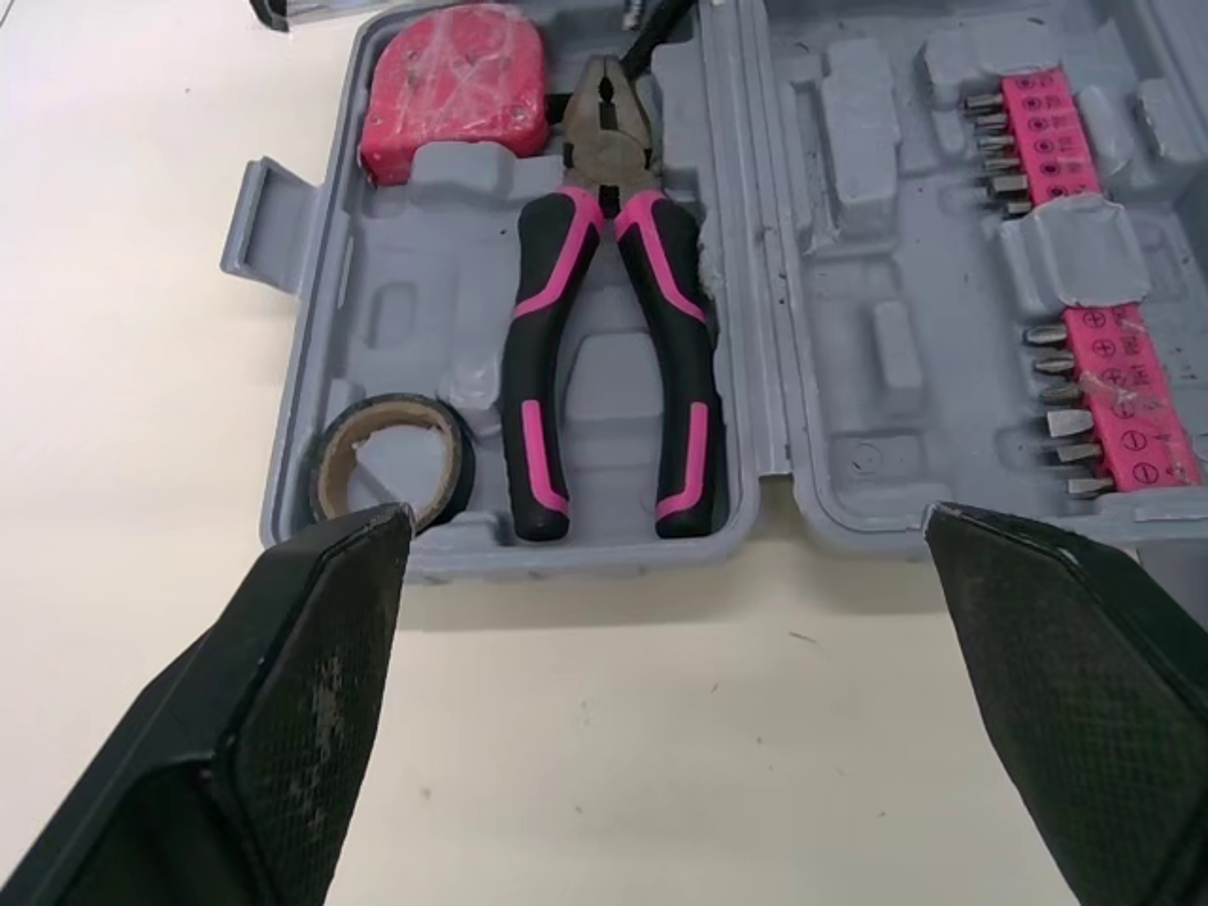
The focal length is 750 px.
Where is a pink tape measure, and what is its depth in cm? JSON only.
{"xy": [455, 83], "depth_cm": 23.3}
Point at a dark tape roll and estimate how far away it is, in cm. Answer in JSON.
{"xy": [393, 463], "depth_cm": 19.1}
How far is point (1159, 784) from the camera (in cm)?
6.0
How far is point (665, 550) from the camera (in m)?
0.163
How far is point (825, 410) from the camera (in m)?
0.178
